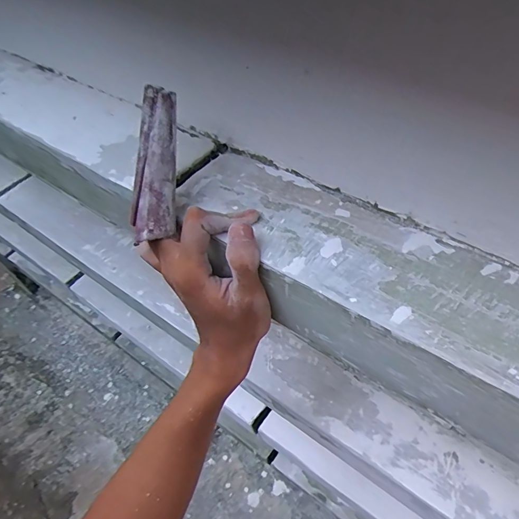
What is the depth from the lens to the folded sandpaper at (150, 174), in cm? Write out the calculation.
Edge pixels: (151, 85), (151, 241)
Actual span across the line of sight ≈ 11.1 cm
Span in the image = 241 - 85 = 156 px
Focal length ≈ 390 px
Depth = focal length × actual span / span in the image = 390 × 11.1 / 156 = 27.8 cm
